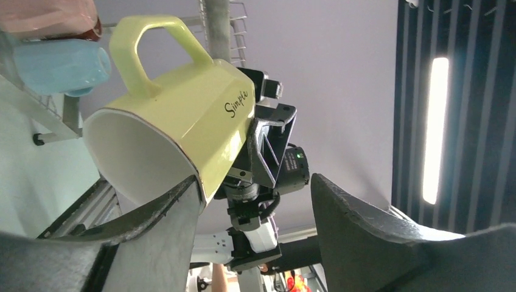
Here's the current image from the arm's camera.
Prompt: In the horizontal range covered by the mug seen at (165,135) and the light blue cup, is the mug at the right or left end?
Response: right

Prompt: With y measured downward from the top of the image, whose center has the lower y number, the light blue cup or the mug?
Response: the light blue cup

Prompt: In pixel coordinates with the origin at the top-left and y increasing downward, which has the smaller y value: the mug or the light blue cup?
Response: the light blue cup

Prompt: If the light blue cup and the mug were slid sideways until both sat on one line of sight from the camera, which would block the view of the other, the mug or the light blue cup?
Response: the mug

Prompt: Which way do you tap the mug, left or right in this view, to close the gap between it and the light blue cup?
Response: left

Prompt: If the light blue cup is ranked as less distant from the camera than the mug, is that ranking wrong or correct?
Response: wrong

